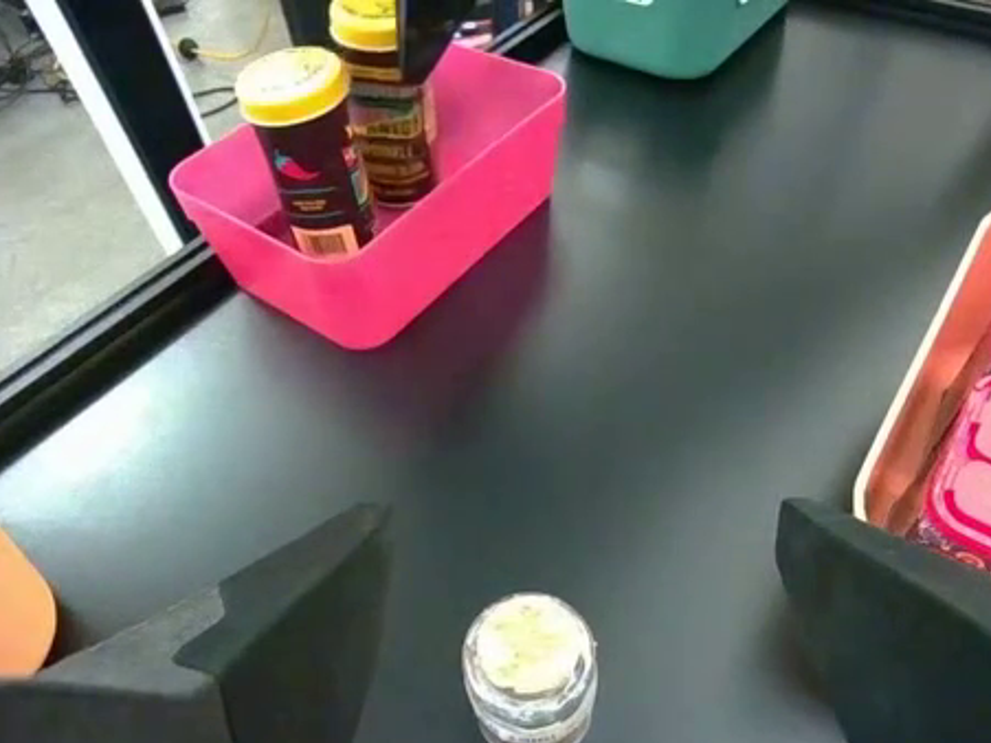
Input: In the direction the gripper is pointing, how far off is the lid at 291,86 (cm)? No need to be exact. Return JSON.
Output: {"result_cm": 24}
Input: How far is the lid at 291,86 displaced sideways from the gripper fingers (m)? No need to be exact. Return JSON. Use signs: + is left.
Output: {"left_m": 0.11}
